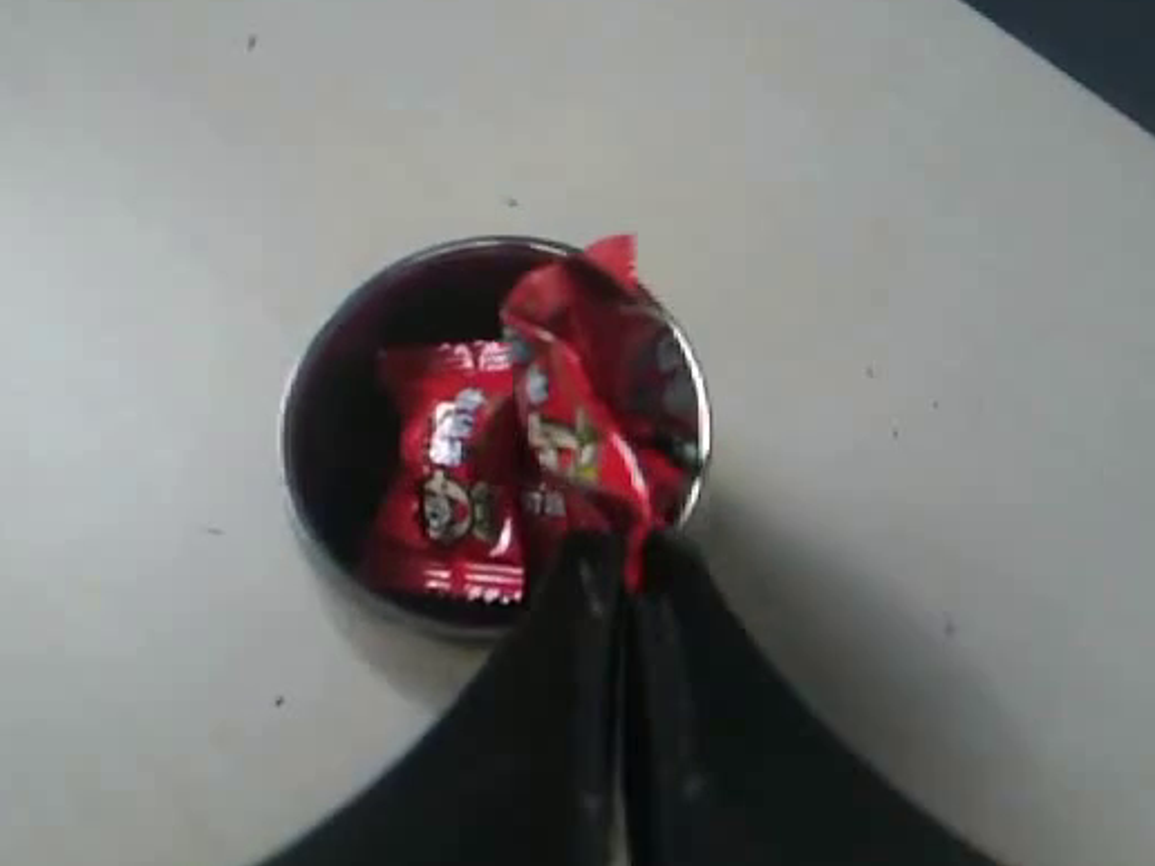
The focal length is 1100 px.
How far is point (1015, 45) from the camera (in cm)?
30.4
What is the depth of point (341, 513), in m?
0.166
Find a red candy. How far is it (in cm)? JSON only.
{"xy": [446, 526], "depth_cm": 16.3}
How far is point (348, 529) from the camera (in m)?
0.165
